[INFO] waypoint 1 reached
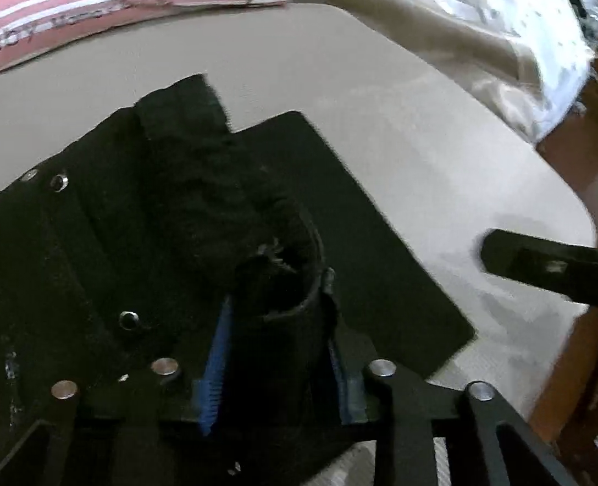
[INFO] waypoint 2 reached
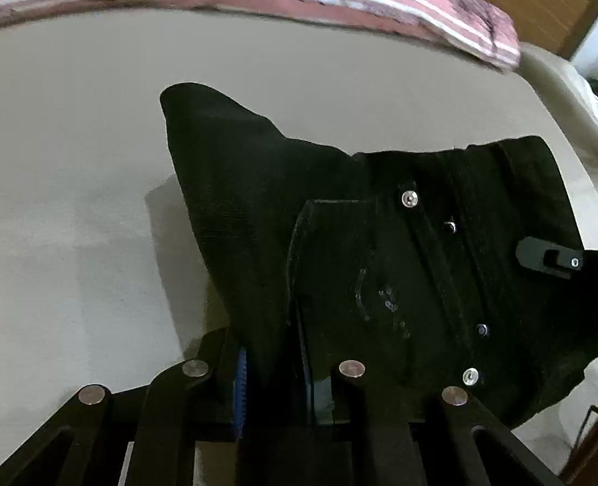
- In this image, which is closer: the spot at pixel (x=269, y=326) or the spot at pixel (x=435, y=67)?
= spot at pixel (x=269, y=326)
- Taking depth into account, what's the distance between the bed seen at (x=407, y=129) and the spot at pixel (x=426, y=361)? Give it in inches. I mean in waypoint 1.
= 8.9
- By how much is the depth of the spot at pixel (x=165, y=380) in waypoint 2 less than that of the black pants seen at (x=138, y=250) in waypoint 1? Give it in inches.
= 2.0
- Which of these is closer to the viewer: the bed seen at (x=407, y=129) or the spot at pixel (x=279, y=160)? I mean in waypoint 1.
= spot at pixel (x=279, y=160)
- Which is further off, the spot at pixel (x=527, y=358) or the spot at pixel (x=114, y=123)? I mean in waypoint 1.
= spot at pixel (x=527, y=358)
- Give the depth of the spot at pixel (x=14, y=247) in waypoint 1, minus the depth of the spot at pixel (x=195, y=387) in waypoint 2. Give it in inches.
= 1.8
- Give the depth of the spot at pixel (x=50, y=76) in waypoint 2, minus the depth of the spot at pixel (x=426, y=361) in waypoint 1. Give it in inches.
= 1.6
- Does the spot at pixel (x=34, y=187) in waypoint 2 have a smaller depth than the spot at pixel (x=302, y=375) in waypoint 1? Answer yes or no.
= no
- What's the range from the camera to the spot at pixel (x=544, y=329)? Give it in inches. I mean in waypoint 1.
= 7.9
